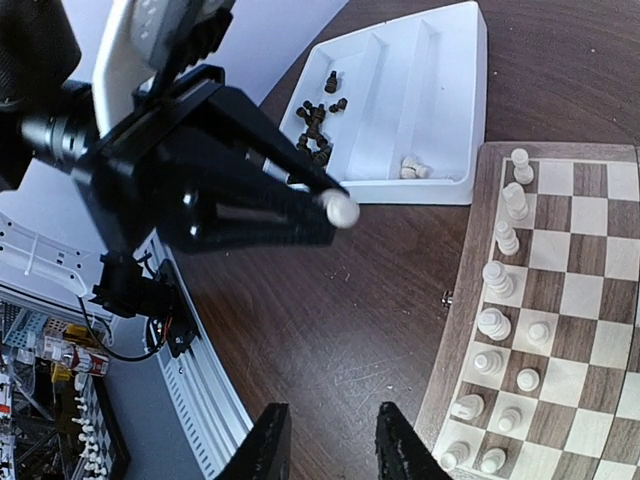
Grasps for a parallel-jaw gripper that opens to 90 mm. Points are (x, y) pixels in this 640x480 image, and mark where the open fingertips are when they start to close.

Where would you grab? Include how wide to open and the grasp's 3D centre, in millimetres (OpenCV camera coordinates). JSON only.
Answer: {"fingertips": [[485, 196], [550, 220]], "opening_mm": 58, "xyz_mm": [148, -23, 232]}

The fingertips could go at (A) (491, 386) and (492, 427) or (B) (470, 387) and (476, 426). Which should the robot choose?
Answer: B

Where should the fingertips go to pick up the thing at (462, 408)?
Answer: [[460, 383], [478, 432]]

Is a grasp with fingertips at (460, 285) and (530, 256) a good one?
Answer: Yes

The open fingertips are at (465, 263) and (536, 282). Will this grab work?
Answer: Yes

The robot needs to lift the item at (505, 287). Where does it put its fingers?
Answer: [[467, 276], [529, 279]]

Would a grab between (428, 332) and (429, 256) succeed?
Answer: No

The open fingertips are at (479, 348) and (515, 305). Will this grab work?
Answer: Yes

